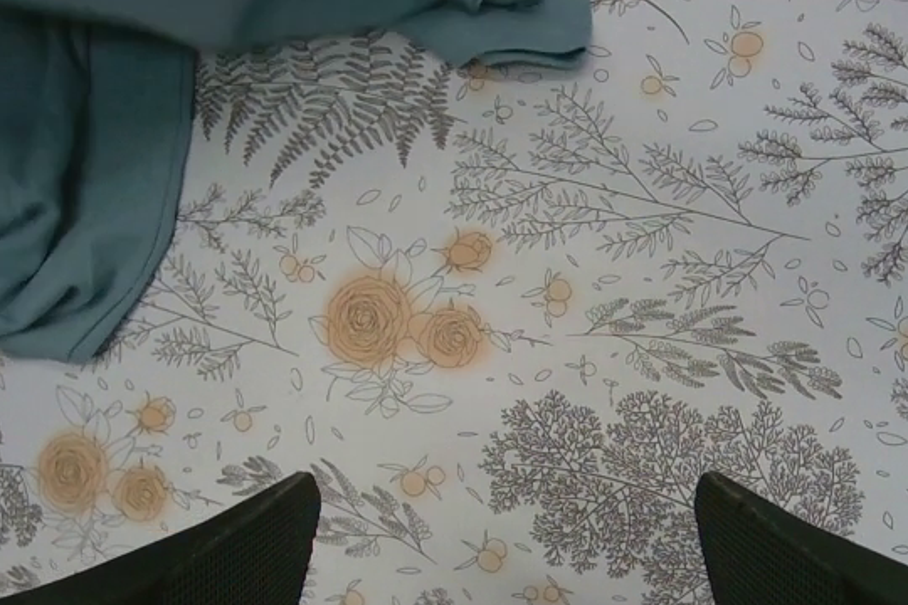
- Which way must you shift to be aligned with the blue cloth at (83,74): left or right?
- Left
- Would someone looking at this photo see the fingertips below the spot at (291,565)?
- No
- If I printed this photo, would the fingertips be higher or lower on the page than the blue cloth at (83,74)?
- Lower
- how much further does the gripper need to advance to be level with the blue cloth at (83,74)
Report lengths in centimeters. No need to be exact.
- ~26 centimeters
